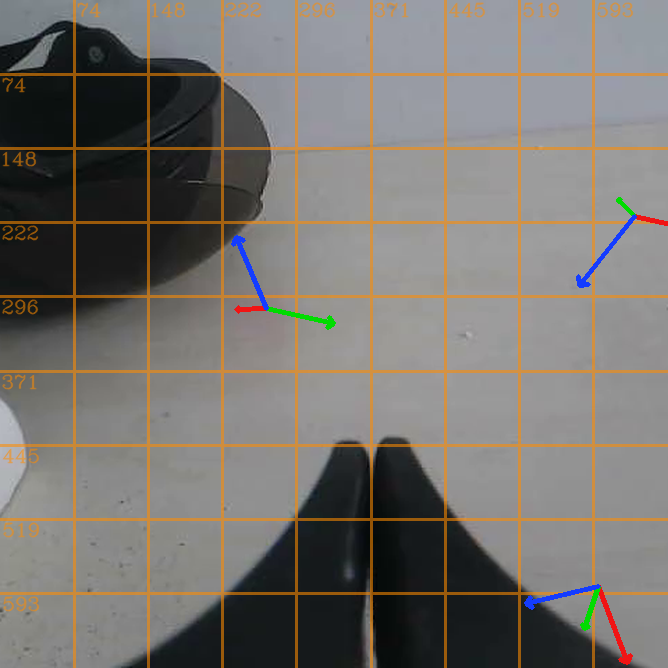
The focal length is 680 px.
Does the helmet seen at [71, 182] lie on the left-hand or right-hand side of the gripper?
left

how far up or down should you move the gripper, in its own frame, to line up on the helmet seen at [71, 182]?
0.3 inches up

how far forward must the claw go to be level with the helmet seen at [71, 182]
9.8 inches

